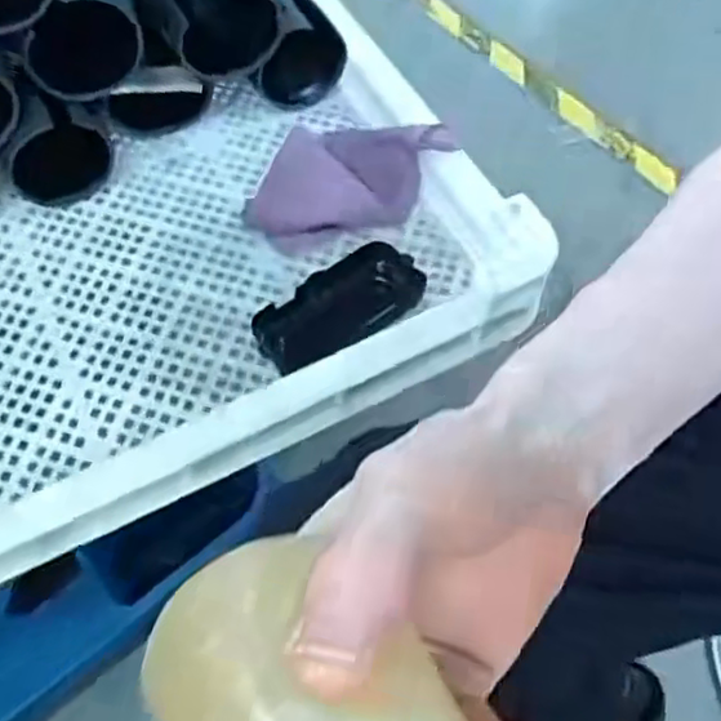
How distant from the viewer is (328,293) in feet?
1.699

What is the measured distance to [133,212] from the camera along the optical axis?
0.572 meters

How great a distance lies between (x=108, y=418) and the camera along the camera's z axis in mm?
501

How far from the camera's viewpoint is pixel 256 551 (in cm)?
22.1

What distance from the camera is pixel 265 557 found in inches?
8.69

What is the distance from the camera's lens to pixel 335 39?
59.9 cm

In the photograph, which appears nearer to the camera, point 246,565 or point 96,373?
point 246,565

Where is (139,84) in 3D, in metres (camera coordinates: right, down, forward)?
(-0.161, -0.201, 0.583)

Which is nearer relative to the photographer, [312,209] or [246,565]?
[246,565]

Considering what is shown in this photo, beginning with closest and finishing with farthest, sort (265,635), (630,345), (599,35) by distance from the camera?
(265,635)
(630,345)
(599,35)

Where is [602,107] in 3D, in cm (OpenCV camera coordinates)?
(58.8, -61.6, 198.3)

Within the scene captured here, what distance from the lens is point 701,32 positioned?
5.885 feet

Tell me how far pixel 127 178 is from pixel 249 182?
0.089 m

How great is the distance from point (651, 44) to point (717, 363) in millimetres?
1715

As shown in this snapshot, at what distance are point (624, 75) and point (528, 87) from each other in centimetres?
75.1

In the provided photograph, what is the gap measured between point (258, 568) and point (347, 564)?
0.031 m

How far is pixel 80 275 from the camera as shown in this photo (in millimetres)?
546

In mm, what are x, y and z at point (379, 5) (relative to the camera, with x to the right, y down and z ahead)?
(31, -577, 1305)

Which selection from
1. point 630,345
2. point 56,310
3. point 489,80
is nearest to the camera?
point 630,345

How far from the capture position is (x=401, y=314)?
526mm

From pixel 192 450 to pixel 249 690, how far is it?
279 mm

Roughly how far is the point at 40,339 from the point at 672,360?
0.384 m

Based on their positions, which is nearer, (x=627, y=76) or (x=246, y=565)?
(x=246, y=565)
